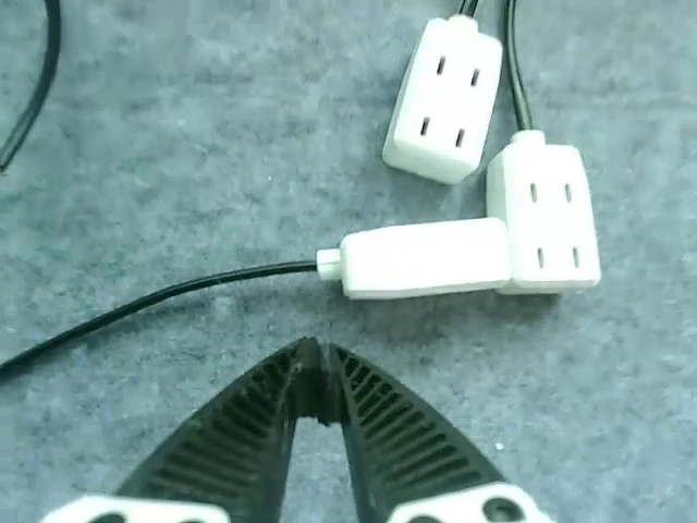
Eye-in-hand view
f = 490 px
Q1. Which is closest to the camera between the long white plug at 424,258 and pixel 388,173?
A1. Of the long white plug at 424,258 and pixel 388,173, nearest the camera position is the long white plug at 424,258.

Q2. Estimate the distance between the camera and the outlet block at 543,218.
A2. Relative to the camera, the outlet block at 543,218 sits at a depth of 15.5 centimetres.

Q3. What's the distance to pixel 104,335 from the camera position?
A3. From the viewpoint of this photo, pixel 104,335 is 15.4 centimetres away.

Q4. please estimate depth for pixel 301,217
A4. The depth of pixel 301,217 is 16.6 centimetres.

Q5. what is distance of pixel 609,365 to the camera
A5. Pixel 609,365 lies at roughly 17.3 centimetres from the camera.

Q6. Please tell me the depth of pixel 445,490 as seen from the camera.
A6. Judging by eye, pixel 445,490 is 7.8 centimetres from the camera.

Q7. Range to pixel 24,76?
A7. Measured from the camera, pixel 24,76 is 16.1 centimetres away.

